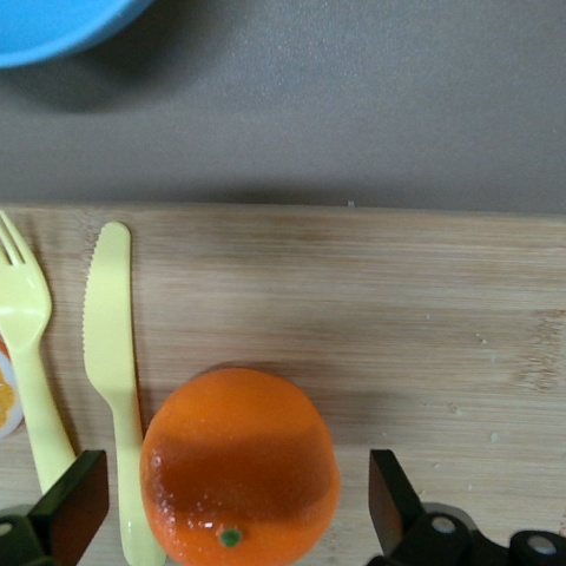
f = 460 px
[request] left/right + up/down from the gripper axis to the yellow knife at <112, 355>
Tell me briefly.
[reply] It's 0.055 m left and 0.031 m up.
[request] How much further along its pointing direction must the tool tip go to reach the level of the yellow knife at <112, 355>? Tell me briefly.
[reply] 0.031 m along the approach axis.
